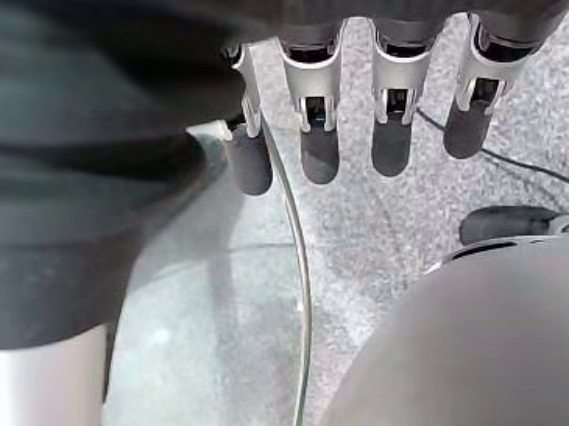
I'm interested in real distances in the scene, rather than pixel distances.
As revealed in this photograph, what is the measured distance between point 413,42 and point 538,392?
0.295ft

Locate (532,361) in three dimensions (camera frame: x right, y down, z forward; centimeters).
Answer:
(5.5, 3.2, 10.0)

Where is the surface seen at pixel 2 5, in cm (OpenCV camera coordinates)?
(-2.3, -1.7, 4.8)

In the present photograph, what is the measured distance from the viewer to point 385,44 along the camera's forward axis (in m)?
0.138

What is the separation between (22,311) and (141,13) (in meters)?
0.040

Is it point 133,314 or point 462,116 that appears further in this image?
point 133,314

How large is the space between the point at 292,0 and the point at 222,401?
2.647 ft

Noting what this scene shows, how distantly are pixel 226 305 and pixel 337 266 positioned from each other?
0.660ft

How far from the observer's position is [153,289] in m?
0.852

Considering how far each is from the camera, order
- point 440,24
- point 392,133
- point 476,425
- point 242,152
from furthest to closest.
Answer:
point 392,133
point 242,152
point 440,24
point 476,425

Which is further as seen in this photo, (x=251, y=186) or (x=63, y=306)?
(x=251, y=186)

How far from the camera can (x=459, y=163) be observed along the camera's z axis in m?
0.653

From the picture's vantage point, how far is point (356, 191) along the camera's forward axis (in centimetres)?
70.8

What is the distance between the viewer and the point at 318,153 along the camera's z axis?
0.522 feet

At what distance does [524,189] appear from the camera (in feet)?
2.026

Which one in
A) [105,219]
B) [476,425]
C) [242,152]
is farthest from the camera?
[242,152]

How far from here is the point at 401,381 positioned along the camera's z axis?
4.09 inches

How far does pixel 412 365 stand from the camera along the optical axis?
108 millimetres

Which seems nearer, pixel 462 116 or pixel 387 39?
pixel 387 39

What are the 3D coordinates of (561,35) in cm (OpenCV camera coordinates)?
(33.8, -21.4, 61.4)

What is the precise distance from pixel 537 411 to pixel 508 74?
0.283ft

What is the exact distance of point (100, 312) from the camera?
0.240 feet
